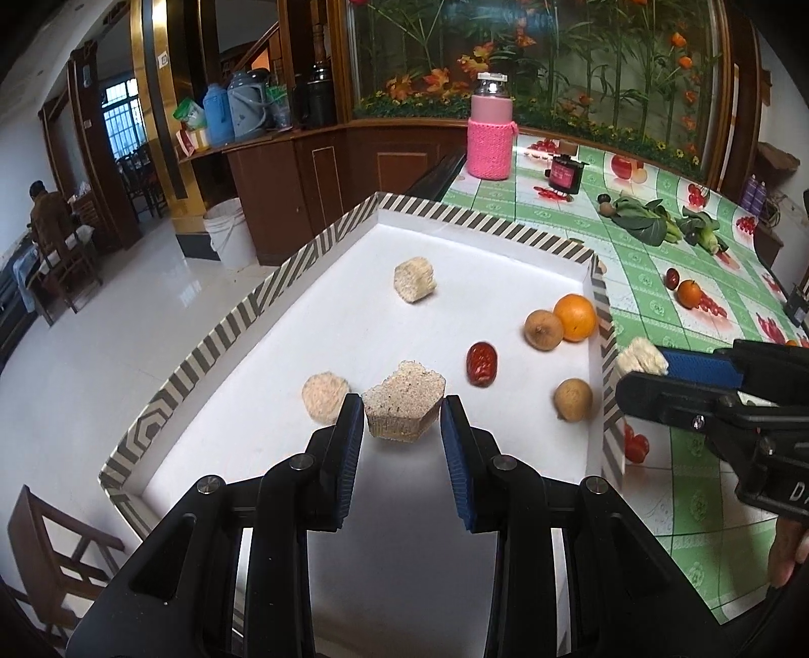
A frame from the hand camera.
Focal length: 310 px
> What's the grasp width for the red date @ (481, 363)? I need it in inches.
0.8 in
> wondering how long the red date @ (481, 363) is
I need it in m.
0.028 m
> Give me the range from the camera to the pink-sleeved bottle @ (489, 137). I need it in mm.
413 mm
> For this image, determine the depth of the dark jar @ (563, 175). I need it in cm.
42.6 cm
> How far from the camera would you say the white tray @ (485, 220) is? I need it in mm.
274 mm
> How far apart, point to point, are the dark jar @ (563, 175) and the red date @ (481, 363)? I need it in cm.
43.8 cm
